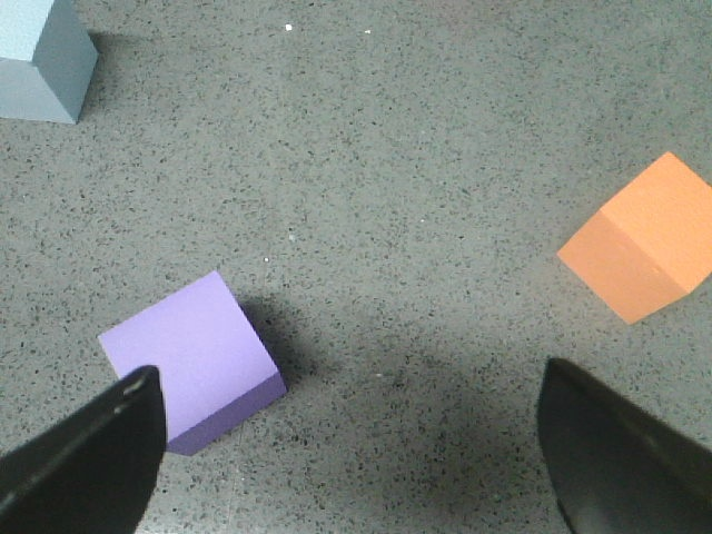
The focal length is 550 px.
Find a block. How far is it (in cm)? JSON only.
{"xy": [220, 377], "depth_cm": 24.9}
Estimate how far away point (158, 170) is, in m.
0.35
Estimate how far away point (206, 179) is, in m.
0.35
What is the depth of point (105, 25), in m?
0.40
